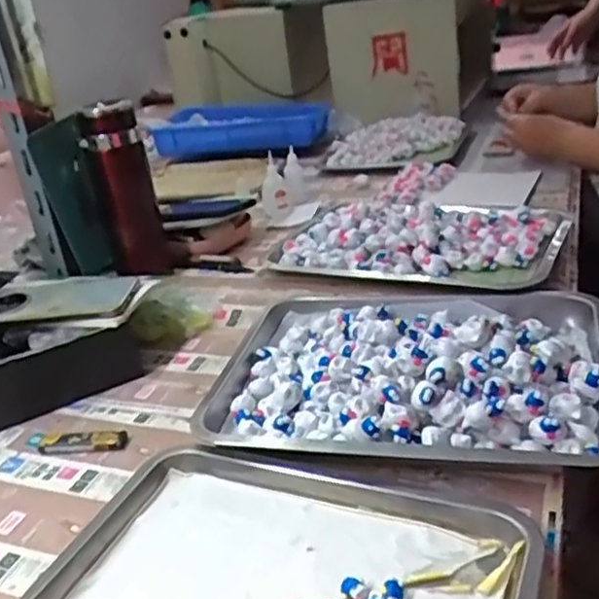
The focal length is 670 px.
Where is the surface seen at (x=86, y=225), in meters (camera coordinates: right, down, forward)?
(-0.264, -0.092, 0.834)

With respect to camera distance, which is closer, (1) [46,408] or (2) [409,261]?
(1) [46,408]

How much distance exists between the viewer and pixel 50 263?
32.45 inches

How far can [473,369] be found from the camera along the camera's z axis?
0.53 m

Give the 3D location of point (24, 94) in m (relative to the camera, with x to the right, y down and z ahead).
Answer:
(-0.307, -0.229, 0.752)

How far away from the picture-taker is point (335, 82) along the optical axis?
140.5cm

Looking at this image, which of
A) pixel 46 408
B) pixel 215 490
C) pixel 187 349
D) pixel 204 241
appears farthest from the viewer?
pixel 204 241

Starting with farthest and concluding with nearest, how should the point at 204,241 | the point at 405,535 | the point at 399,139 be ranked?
the point at 399,139
the point at 204,241
the point at 405,535

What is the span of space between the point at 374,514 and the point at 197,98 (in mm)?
1223

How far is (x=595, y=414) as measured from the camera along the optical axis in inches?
20.38

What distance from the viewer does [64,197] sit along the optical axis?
808 millimetres

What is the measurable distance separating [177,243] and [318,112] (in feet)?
1.78

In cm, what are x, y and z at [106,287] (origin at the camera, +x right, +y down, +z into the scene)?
(-21.4, -1.4, 74.6)

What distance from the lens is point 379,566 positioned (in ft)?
1.48

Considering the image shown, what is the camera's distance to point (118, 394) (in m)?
0.69

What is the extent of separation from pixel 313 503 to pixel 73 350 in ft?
1.02

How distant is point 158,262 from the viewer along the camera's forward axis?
0.87m

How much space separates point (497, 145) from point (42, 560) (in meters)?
0.84

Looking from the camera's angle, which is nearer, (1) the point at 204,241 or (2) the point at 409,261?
(2) the point at 409,261

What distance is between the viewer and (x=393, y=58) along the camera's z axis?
1230mm

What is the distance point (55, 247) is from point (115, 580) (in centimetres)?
45.0

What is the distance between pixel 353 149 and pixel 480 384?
0.70m
